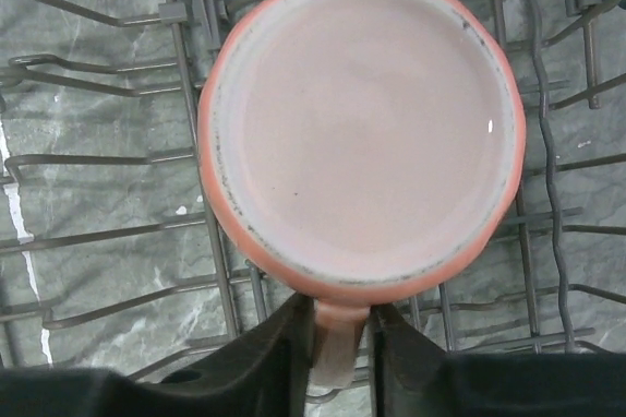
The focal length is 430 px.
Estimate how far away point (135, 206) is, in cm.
19.0
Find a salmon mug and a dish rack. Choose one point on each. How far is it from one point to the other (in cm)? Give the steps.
Salmon mug: pixel (362, 124), depth ≈ 10.0 cm
Dish rack: pixel (204, 12), depth ≈ 18.2 cm
Gap across the image ≈ 9.8 cm
Depth gap = 18.2 − 10.0 = 8.2 cm
Total distance = √(gap across the image² + depth gap²) = √(9.8² + 8.2²) = 12.8 cm
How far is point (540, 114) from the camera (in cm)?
20.5
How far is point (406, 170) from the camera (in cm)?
10.1
